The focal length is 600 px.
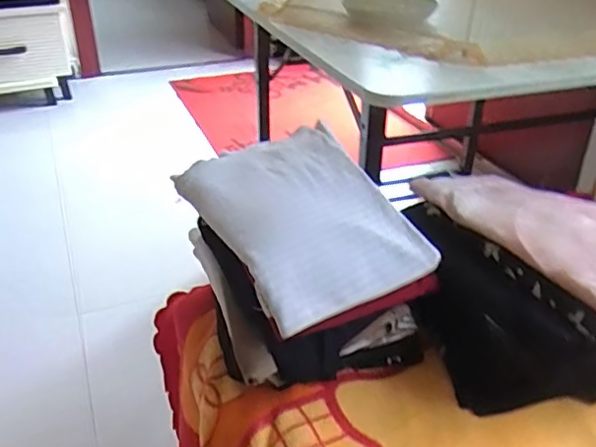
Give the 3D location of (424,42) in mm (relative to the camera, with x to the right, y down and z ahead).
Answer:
(194, -279, 917)

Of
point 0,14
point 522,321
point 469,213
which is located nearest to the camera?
point 522,321

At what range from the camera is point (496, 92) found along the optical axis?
77.0 centimetres

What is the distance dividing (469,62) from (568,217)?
344mm

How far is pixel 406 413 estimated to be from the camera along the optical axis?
610mm

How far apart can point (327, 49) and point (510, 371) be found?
2.078 ft

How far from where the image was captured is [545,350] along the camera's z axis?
560mm

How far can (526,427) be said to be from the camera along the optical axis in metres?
0.60

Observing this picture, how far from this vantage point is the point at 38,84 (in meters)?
2.64

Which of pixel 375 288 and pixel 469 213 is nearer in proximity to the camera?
pixel 375 288

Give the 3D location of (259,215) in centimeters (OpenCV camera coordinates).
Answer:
(-3.9, -0.8, 60.2)

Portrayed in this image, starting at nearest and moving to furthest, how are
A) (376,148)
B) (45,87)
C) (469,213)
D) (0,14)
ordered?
(469,213), (376,148), (0,14), (45,87)

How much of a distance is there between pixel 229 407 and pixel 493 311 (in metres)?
0.30

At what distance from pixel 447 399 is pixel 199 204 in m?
0.33

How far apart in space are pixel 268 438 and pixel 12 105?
2.53 metres

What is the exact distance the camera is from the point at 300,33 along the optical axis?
3.480 ft

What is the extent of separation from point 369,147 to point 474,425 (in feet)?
1.45

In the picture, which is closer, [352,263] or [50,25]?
[352,263]

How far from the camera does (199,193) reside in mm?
646

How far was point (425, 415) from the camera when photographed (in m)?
0.61

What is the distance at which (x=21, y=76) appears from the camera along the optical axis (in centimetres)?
261.6

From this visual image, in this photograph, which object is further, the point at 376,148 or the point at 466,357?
the point at 376,148

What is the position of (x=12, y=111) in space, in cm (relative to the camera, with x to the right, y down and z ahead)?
(-125.1, -49.0, 262.5)
